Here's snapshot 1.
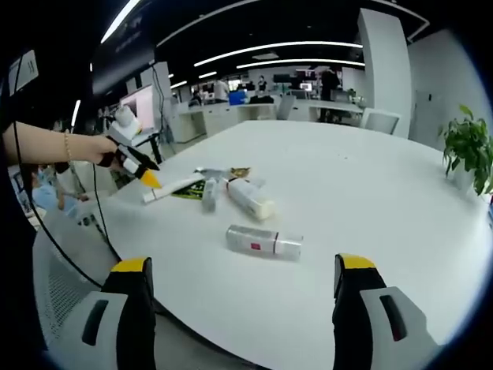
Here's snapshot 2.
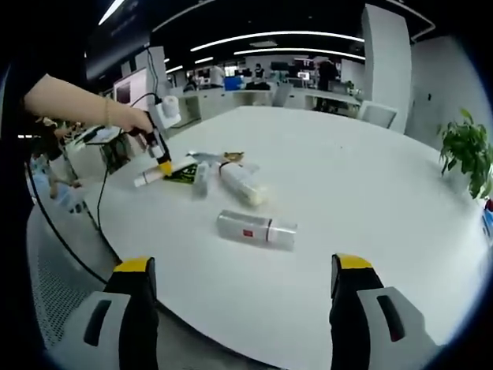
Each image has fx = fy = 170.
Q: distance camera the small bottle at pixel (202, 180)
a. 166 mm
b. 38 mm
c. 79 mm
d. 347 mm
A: d
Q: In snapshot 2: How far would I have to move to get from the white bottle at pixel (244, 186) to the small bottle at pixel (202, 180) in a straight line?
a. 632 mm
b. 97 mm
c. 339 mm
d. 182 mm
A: b
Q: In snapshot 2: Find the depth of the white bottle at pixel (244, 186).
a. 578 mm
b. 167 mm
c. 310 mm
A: c
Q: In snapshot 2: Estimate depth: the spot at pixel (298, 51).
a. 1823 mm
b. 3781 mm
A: b
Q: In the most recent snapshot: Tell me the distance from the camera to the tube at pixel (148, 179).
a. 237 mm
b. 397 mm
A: b
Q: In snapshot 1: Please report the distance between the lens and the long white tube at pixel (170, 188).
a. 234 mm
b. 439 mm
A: b
